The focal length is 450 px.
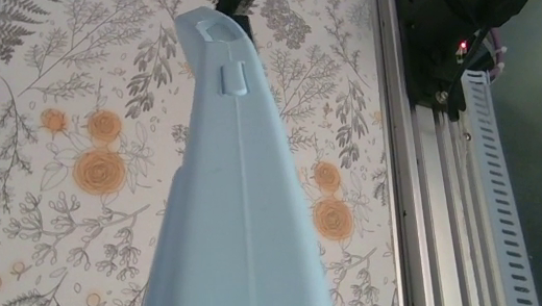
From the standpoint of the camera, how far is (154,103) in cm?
38.5

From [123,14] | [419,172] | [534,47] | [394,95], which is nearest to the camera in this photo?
[123,14]

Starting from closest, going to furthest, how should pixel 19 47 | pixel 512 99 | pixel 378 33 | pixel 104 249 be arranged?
pixel 104 249
pixel 19 47
pixel 378 33
pixel 512 99

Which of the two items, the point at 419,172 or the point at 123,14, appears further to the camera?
the point at 419,172

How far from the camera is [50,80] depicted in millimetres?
355

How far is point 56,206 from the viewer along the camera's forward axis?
316 millimetres

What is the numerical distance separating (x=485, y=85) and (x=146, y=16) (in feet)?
1.345

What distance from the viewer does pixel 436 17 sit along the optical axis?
1.692ft

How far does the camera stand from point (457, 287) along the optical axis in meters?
0.426

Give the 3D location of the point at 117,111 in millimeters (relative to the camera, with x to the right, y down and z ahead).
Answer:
(-129, -35, 368)

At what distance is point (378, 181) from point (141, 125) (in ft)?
0.757

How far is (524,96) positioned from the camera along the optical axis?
59.4 centimetres

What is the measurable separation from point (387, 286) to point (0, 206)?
0.316 meters

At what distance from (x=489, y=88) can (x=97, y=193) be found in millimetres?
475

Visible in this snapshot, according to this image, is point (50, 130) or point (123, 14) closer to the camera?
point (50, 130)

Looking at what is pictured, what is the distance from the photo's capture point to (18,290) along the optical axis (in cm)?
28.5

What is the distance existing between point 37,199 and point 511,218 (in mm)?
453

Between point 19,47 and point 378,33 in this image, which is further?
point 378,33

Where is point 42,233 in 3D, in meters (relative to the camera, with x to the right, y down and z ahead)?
(-0.162, 0.057, 0.305)

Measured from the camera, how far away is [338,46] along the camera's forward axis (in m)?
0.508

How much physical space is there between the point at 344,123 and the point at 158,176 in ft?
0.654

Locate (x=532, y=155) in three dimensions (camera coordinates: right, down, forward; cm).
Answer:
(29.8, 0.3, 54.7)

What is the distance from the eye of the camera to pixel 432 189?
46.6cm
